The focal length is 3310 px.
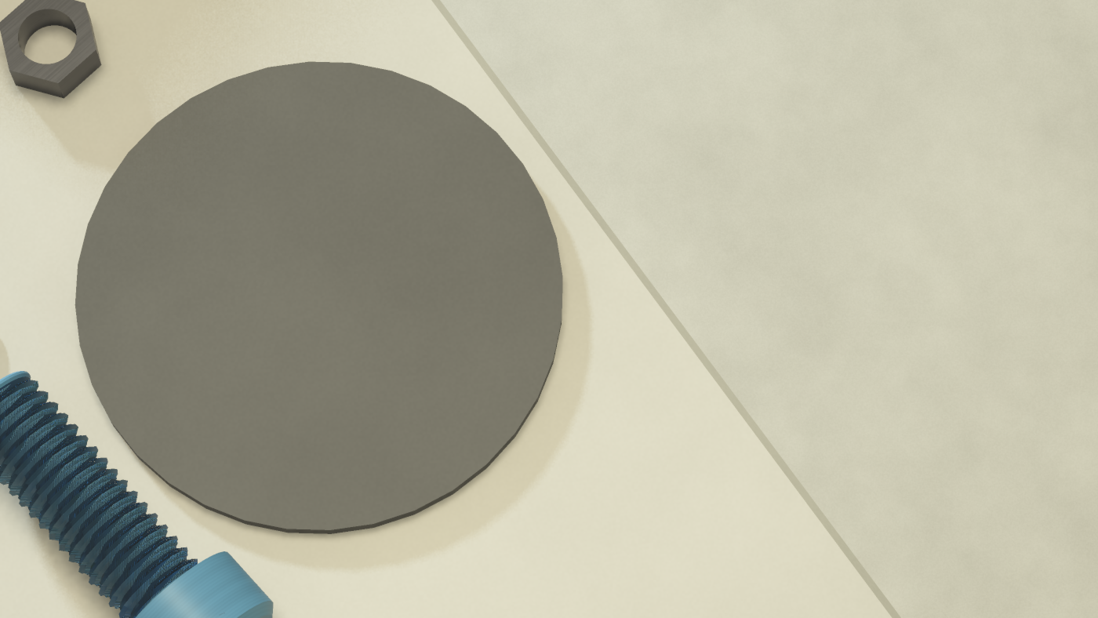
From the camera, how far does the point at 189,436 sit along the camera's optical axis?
2.295 ft

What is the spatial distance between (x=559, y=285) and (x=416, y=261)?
0.102ft

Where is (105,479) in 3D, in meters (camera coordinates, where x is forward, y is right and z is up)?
(0.681, -0.091, -0.035)

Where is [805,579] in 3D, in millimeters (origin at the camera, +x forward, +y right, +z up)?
(697, 54, -57)

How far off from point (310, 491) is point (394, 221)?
62 millimetres

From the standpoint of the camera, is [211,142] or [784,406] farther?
[784,406]

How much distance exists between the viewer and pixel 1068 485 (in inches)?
52.74

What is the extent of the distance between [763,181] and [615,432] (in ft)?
2.219

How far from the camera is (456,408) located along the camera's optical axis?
702mm

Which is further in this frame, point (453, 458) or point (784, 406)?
point (784, 406)

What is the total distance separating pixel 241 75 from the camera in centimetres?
72.2

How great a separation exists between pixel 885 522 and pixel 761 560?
0.644 m

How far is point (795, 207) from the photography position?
137.0 centimetres

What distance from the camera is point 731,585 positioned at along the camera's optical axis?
697mm

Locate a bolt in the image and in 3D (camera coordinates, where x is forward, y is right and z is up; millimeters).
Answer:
[109,519], at (675, -90, -43)

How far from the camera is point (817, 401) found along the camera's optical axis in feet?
4.421

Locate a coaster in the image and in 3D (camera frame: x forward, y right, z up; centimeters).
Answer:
[319,297], at (70.8, -4.9, 0.2)

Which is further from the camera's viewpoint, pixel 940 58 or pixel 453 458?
pixel 940 58

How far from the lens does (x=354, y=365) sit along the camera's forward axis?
0.704 metres
